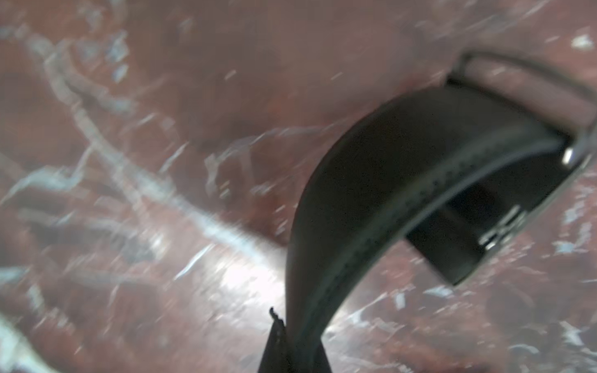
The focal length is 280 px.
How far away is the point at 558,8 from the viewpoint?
0.106 meters

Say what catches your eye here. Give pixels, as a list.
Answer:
- belt (391, 150)

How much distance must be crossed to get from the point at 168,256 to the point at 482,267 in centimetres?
14.4

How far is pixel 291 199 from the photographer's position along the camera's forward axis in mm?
118

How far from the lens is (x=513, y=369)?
0.153 m

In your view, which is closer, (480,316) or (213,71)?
(213,71)

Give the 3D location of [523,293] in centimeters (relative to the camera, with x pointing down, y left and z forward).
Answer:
(4.9, -11.1, 14.0)

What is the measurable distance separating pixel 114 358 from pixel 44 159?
9.1cm

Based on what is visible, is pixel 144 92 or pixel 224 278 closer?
pixel 144 92

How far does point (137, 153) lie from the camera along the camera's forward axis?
0.108 metres

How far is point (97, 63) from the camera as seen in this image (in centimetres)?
9.8

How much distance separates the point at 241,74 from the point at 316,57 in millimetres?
29

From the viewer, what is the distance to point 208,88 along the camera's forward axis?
0.103 meters

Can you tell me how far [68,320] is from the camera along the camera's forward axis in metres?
0.125

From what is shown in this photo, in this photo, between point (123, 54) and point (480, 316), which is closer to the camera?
point (123, 54)

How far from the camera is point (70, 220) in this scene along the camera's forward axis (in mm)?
113

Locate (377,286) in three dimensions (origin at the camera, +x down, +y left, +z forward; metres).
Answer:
(0.044, -0.037, 0.133)

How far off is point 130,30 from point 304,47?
0.063 m
